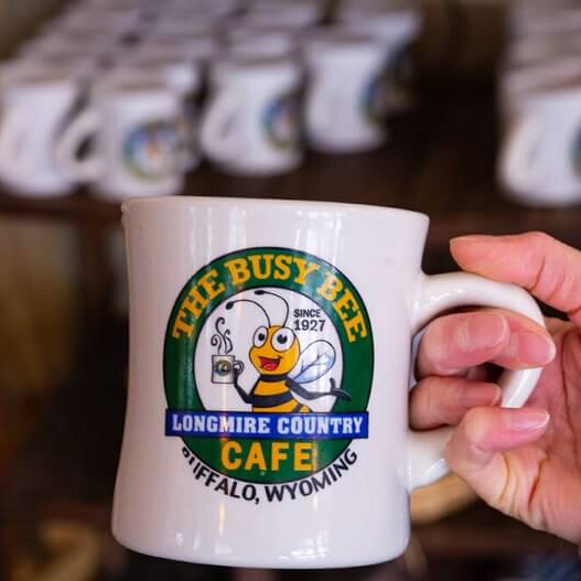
Operator: From this vantage point, how far off is the mug rim at 269,203?
Robot: 562 mm
Operator: Depth of point 256,290 from the viewer?
Robot: 561 mm
Operator: Please estimate how far the mug handle at 508,380 lies from the mug rim at 269,203.
Robot: 103 mm
Operator: Estimate the distance that separates the white coffee mug at 281,379 and point 256,290.
Robot: 24 mm
Operator: Please report the distance between the lens and the mug handle at 508,380.
Robot: 625 mm
